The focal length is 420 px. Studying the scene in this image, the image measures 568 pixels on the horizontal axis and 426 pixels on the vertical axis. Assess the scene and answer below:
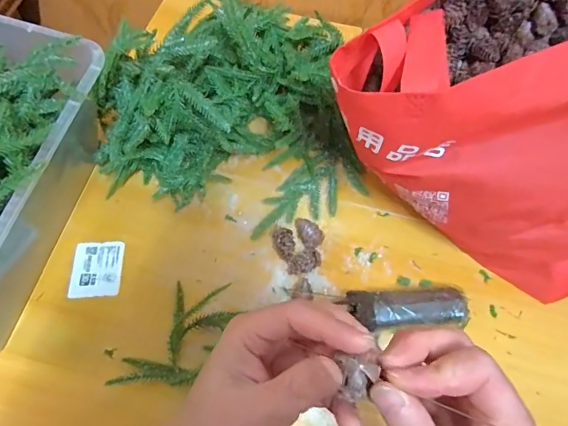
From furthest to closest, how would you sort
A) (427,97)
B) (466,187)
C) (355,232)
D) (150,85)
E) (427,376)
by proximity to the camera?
(355,232), (150,85), (466,187), (427,97), (427,376)

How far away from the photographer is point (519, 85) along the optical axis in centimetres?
28.6

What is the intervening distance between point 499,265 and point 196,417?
346 millimetres

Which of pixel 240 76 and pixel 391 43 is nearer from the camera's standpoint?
pixel 391 43

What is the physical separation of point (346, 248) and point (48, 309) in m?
0.301

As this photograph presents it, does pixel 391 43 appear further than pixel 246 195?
No

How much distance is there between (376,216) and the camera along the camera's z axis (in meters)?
0.465

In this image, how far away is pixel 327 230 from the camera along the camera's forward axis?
0.454 m

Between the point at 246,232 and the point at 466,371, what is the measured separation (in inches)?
11.85

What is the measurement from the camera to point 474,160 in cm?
34.1

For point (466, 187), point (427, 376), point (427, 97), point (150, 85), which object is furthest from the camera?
point (150, 85)

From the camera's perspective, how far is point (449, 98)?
27.5 centimetres

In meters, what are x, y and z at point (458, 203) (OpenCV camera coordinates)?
(0.156, -0.008, 0.378)

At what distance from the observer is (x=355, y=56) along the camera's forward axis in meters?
0.297

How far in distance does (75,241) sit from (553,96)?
0.447m

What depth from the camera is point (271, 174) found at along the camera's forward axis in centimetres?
49.2

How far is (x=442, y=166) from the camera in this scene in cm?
35.2

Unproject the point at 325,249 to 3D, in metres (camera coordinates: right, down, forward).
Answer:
(0.044, 0.038, 0.445)

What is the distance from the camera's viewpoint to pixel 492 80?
27.7 centimetres

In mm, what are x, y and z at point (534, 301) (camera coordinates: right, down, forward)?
(252, 89, 426)

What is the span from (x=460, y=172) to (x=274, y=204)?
19.4 centimetres

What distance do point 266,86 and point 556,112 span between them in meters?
0.293

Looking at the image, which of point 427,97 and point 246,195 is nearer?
point 427,97
